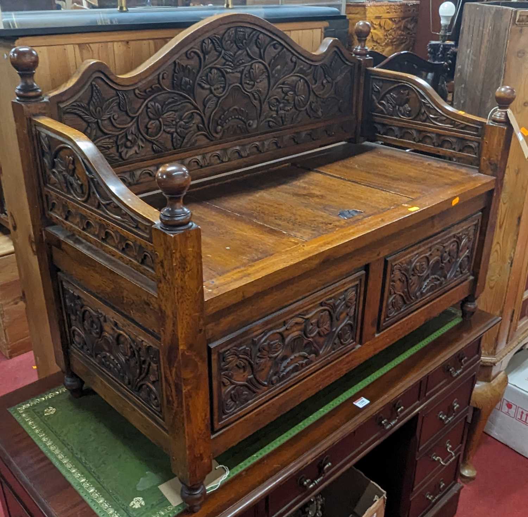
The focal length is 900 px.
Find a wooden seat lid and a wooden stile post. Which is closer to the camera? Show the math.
Wooden seat lid: pixel (320, 200), depth ~ 219.3 cm
Wooden stile post: pixel (183, 338), depth ~ 169.1 cm
Depths: 169.1 < 219.3
Closer to the camera: wooden stile post
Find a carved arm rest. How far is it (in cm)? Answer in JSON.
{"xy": [91, 195], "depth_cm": 179.9}
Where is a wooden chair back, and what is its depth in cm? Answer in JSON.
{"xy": [215, 100], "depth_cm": 225.2}
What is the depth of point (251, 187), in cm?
230.3
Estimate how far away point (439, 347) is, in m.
2.424
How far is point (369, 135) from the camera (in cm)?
271.4
